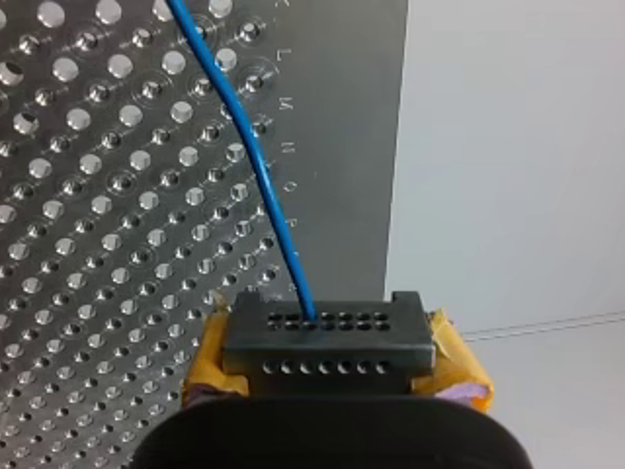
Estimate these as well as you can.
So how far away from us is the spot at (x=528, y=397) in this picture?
46.7 in
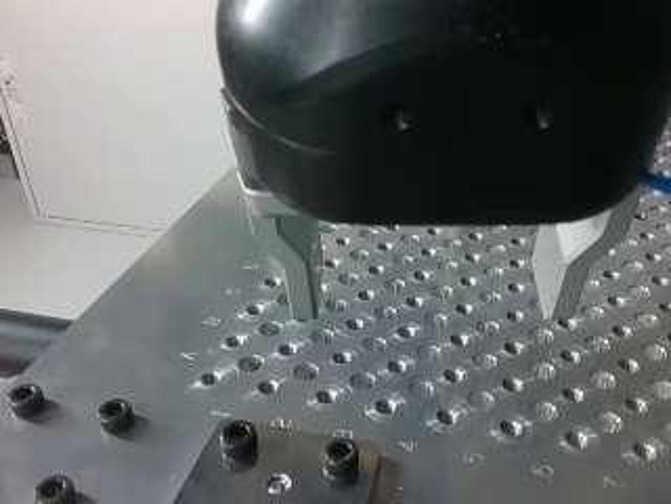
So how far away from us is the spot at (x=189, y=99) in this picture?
55.7 in
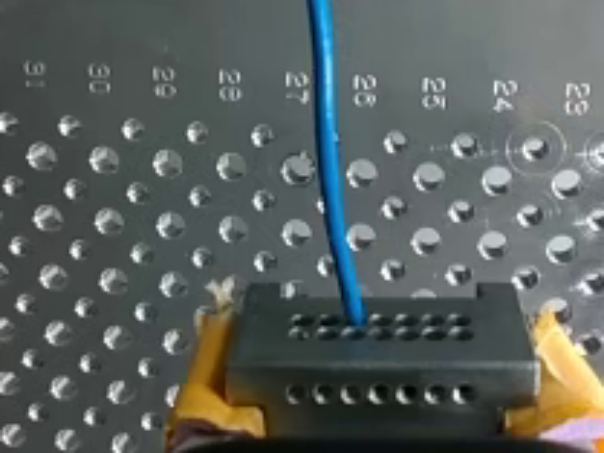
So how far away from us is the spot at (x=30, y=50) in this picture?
10.5 in
